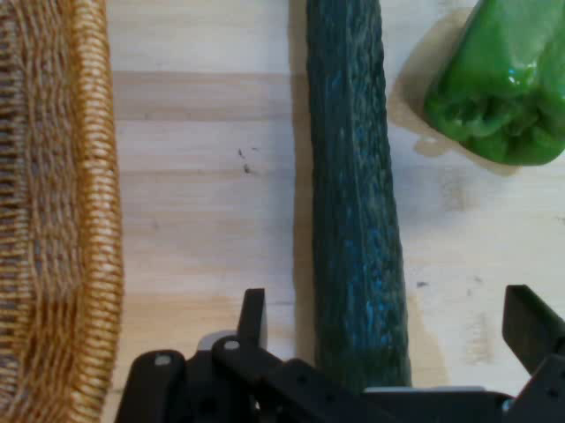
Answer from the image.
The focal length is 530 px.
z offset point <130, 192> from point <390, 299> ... 3.2 centimeters
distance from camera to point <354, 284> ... 20.9 centimeters
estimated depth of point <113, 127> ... 17.5 centimeters
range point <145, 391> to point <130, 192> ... 14.6 centimeters
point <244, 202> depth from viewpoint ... 24.7 centimeters
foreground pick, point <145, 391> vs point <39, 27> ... point <145, 391>
